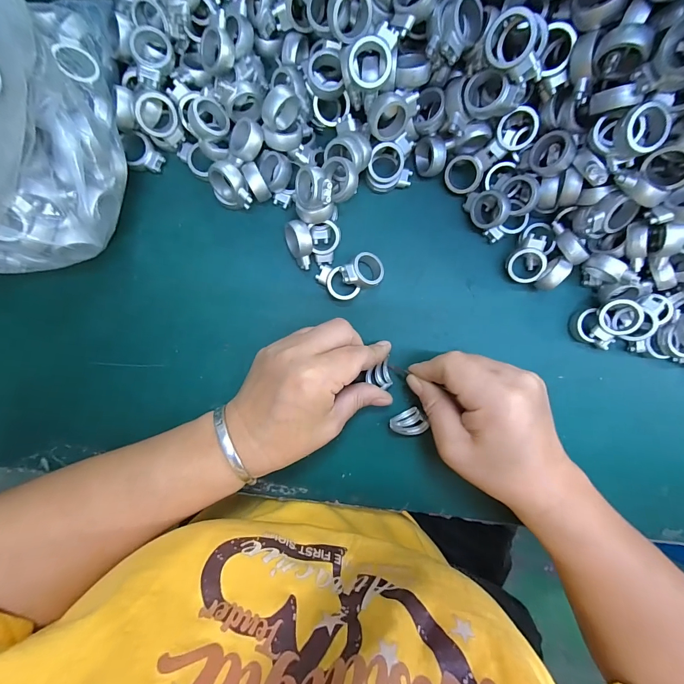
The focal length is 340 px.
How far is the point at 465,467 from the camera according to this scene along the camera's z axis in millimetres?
207

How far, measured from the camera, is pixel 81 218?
0.211 meters

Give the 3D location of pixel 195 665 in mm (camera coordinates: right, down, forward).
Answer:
(-58, 128, 135)

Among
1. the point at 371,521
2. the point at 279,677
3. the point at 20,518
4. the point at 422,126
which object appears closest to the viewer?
the point at 279,677

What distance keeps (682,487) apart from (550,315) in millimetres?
175

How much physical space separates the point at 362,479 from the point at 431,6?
0.311 meters

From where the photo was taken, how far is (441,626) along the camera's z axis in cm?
17.4

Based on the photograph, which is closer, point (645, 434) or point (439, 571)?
point (439, 571)

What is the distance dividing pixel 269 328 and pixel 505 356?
184 millimetres

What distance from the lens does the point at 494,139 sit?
9.24 inches

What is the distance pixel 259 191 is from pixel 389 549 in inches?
10.16

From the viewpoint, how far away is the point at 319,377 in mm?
199

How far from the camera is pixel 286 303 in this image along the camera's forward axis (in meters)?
0.259

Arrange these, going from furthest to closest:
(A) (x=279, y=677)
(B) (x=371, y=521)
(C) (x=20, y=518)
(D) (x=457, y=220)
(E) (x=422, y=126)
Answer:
(B) (x=371, y=521) > (D) (x=457, y=220) > (E) (x=422, y=126) > (C) (x=20, y=518) > (A) (x=279, y=677)

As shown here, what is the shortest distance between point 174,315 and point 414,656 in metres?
0.254

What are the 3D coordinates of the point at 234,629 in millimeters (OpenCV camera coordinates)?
(-48, 129, 153)

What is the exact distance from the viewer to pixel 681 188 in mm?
208

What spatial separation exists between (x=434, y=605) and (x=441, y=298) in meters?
0.194

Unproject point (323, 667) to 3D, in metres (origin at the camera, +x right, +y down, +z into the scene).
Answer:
(-0.008, 0.142, 0.149)

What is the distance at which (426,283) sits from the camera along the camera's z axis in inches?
10.29

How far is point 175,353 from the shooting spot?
263 millimetres

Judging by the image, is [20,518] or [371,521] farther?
[371,521]

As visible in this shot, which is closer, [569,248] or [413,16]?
[413,16]
